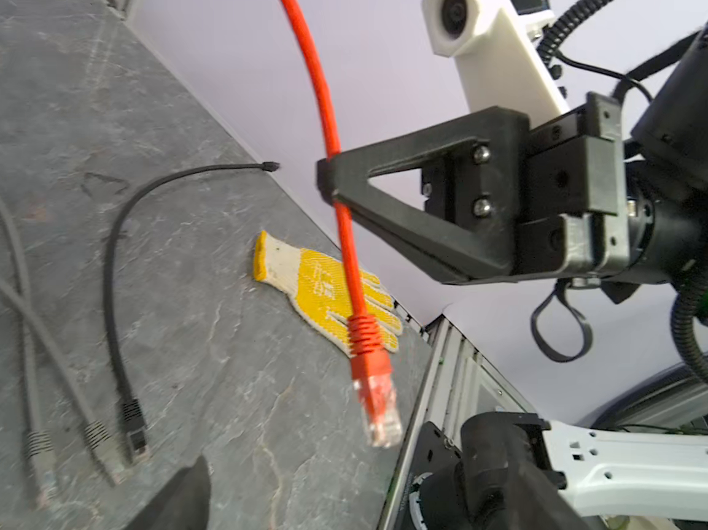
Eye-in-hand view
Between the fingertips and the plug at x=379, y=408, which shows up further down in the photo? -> The fingertips.
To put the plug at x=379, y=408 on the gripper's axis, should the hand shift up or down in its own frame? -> Down.
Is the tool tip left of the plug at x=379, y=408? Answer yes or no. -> Yes.
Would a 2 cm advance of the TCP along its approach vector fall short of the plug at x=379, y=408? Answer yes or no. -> Yes.
